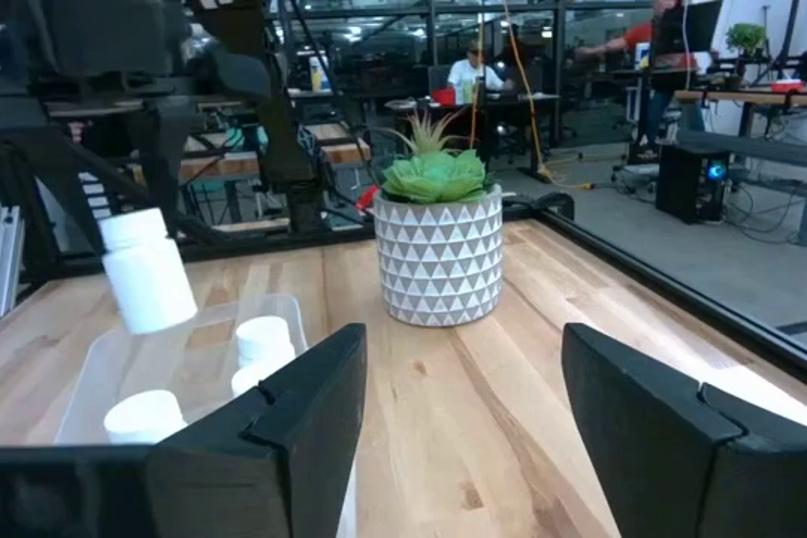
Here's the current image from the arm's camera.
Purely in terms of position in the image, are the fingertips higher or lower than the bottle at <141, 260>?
lower

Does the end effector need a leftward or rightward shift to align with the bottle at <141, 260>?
left

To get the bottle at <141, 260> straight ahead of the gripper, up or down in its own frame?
down

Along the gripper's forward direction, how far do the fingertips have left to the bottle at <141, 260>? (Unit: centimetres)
15.9

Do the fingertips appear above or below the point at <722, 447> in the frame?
above

